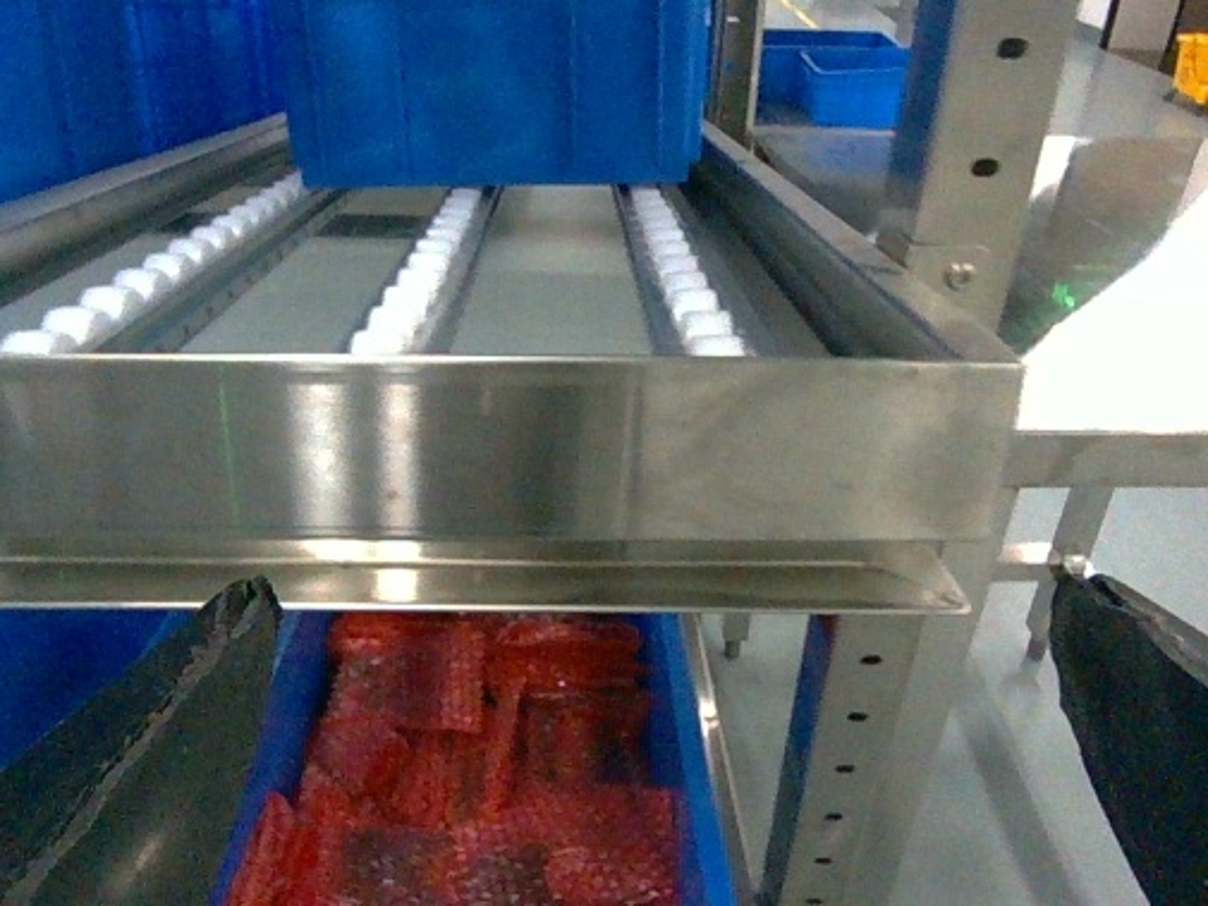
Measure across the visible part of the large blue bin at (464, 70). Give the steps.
True size ~ 31.9 cm
Opposite edges: (288, 76), (704, 64)
Size in the image = sqrt((704 - 288)**2 + (76 - 64)**2) = 416 px
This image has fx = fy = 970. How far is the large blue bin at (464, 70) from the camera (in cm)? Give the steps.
Depth = focal length * true size / size in the image = 970 * 31.9 / 416 = 74.4 cm
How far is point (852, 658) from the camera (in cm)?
55.9
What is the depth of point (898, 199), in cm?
44.3
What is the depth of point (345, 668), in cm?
88.3
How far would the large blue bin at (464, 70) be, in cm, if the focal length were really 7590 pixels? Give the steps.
Depth = focal length * true size / size in the image = 7590 * 31.9 / 416 = 582.0 cm
